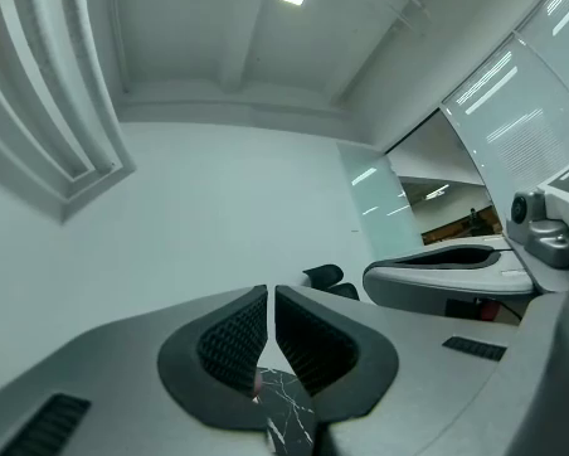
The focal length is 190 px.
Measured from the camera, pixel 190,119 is 5 ft away.
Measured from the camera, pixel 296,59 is 6 ft away.
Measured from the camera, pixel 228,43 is 5 ft away.
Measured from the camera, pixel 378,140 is 8 ft away.
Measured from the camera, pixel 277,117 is 7 ft away.
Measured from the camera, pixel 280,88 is 7 ft away.
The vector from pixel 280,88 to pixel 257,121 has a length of 3 ft.
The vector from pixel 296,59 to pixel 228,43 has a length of 3 ft.
